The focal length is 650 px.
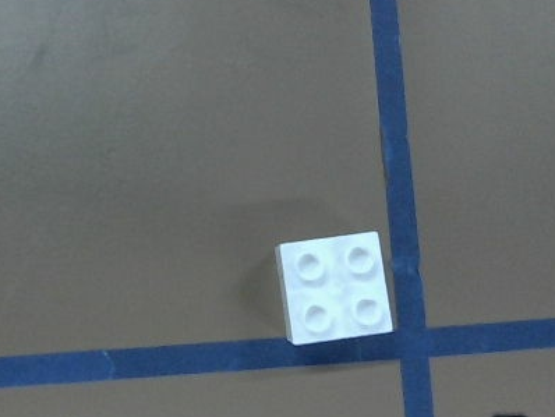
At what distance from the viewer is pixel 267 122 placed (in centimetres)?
22.9

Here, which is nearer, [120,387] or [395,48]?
[120,387]

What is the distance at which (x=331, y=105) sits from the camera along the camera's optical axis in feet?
0.76

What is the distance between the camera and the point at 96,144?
0.731ft

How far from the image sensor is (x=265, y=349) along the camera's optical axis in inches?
8.64

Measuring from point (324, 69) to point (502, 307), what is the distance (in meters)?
0.10

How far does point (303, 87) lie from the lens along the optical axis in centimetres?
23.2

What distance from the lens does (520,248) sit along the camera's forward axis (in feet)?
0.76

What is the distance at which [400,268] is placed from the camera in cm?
22.7

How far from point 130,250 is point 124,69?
64mm

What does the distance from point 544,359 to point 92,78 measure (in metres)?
0.18

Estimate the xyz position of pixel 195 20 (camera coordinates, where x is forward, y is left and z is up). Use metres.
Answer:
(0.231, 0.029, 0.068)

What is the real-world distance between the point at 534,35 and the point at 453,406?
13.6cm

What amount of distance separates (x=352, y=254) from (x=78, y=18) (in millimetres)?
127

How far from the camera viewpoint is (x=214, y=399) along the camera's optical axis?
21.6 cm

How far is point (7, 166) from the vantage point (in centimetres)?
21.9

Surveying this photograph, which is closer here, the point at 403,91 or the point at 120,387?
the point at 120,387

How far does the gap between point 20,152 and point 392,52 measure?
13.7 centimetres

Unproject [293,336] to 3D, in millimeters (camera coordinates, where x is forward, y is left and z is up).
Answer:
(201, -5, -40)

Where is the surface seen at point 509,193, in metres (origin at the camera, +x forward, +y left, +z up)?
(0.234, -0.082, 0.005)
